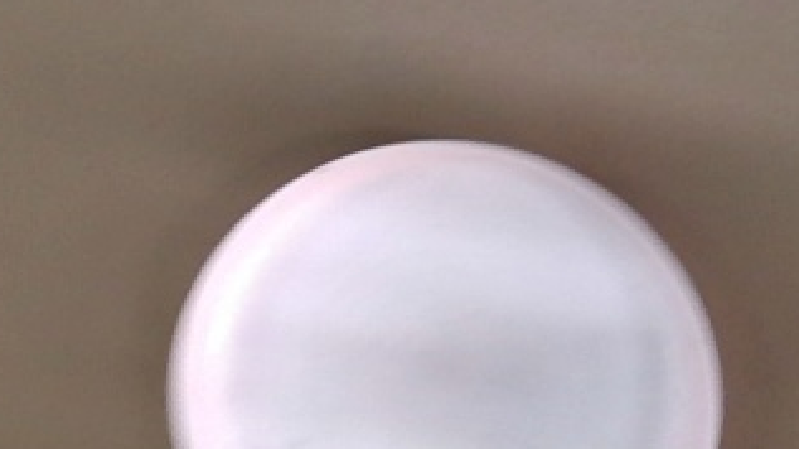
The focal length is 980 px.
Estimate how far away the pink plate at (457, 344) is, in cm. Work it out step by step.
True size ≈ 18.2 cm
Edge pixels: (197, 280), (719, 425)
Size in pixels = √((719 − 197)² + (425 − 280)²) = 542 px
Distance from the camera = focal length × true size / size in pixels = 980 × 18.2 / 542 = 32.9 cm
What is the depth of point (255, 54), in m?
0.335
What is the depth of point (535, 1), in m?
0.320
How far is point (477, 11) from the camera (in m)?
0.323
